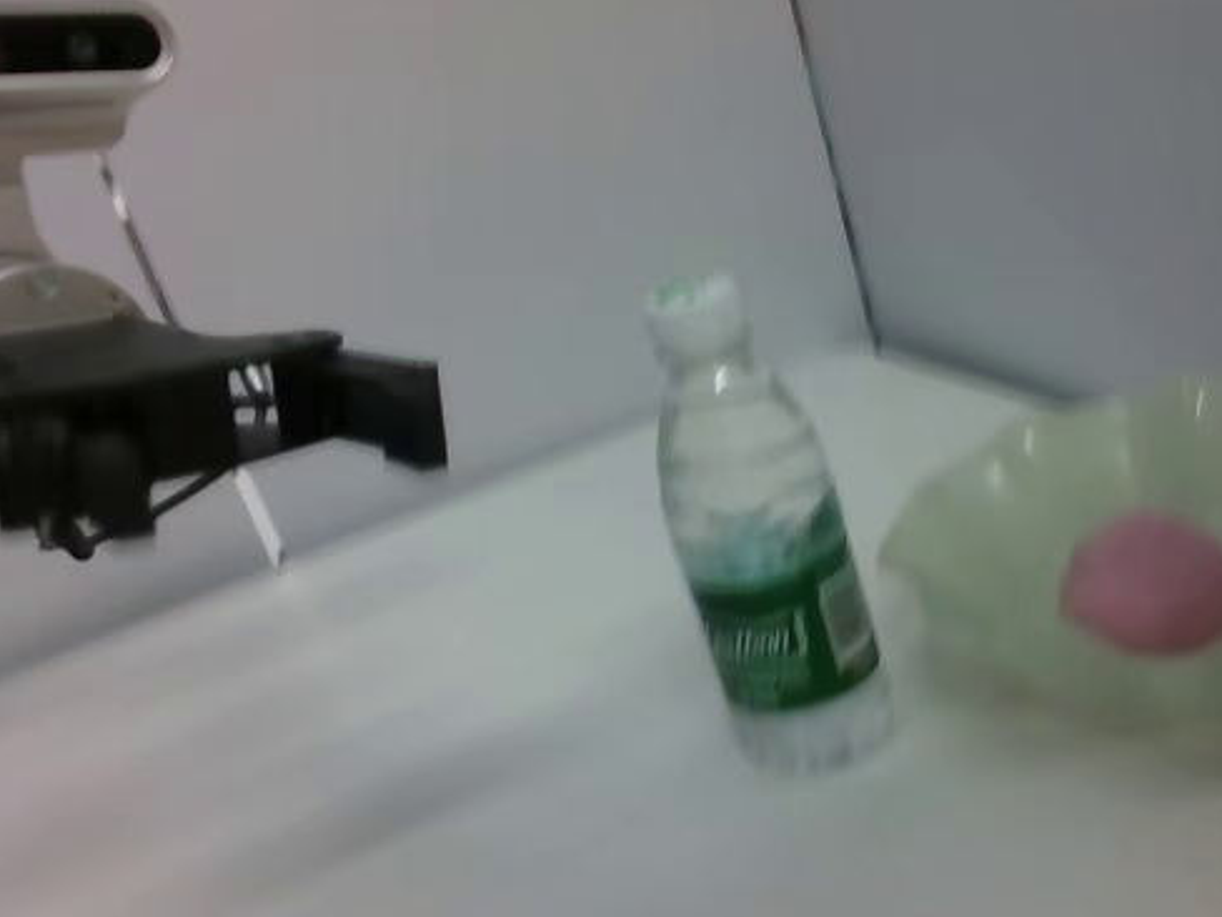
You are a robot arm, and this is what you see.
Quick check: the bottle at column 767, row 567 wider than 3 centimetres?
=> Yep
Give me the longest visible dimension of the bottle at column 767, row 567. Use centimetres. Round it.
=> I'd put the bottle at column 767, row 567 at 18 centimetres.
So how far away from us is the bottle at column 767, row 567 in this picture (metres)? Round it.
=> The camera is 0.50 metres from the bottle at column 767, row 567.
